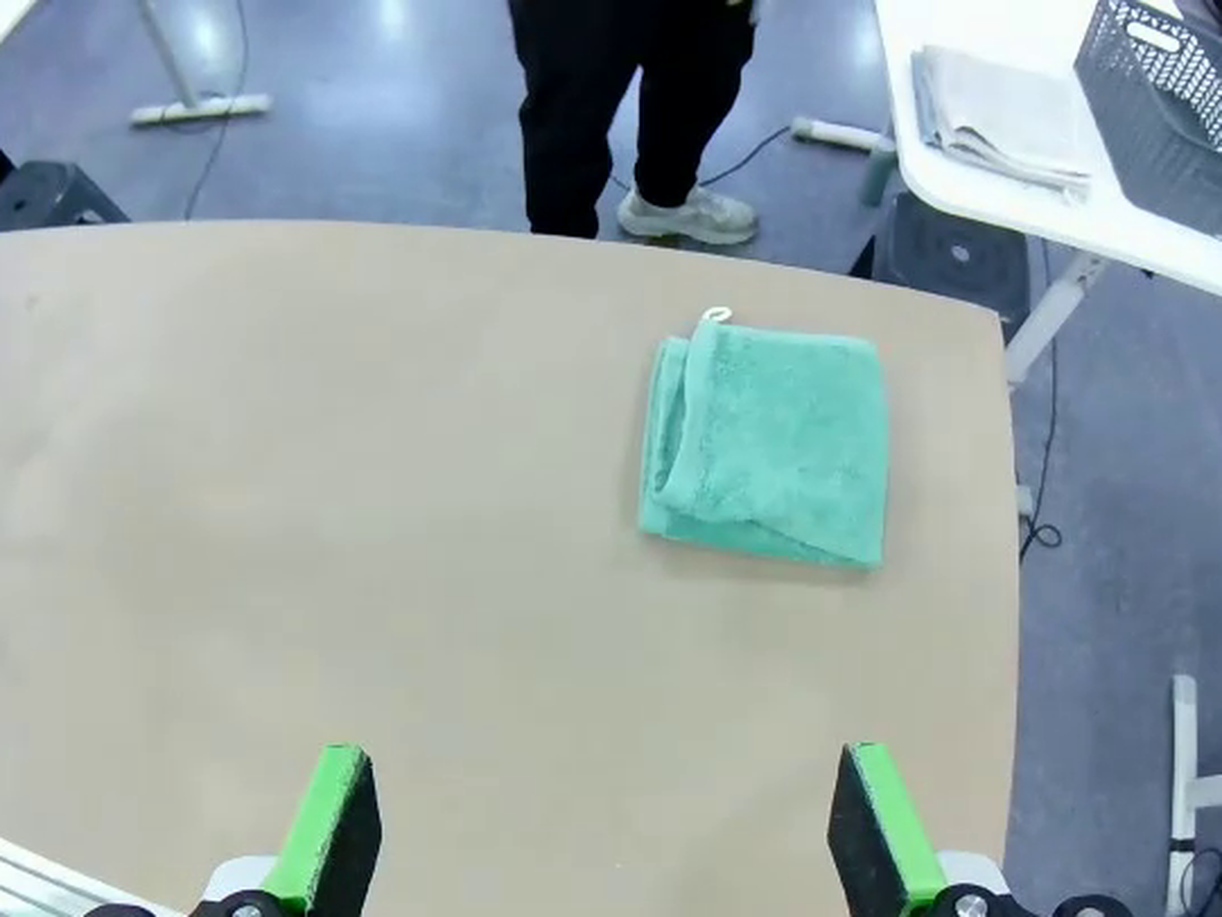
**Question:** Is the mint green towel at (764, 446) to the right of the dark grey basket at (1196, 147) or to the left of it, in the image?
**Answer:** left

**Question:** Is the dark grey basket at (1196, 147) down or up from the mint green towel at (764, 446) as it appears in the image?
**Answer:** up

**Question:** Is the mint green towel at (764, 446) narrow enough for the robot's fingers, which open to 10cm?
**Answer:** nope

